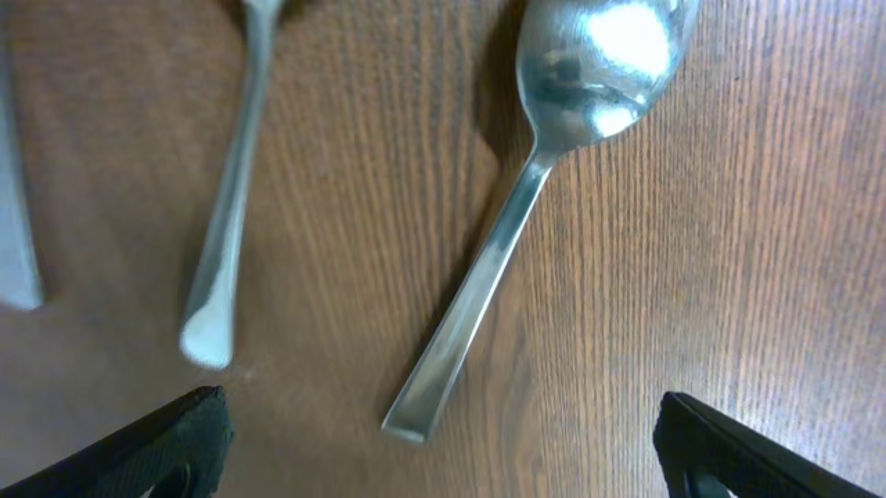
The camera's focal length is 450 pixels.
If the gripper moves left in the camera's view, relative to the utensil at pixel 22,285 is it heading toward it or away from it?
Toward it

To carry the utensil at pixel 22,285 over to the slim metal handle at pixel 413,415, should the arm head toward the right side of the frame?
Yes

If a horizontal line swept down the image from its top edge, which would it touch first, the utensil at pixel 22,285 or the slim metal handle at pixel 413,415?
The utensil

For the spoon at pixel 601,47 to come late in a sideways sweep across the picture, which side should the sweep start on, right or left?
Left

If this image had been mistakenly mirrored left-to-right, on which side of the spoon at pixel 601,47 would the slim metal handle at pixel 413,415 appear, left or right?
Right

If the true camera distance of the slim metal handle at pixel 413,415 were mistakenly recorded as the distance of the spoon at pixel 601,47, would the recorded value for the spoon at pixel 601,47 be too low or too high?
Too high

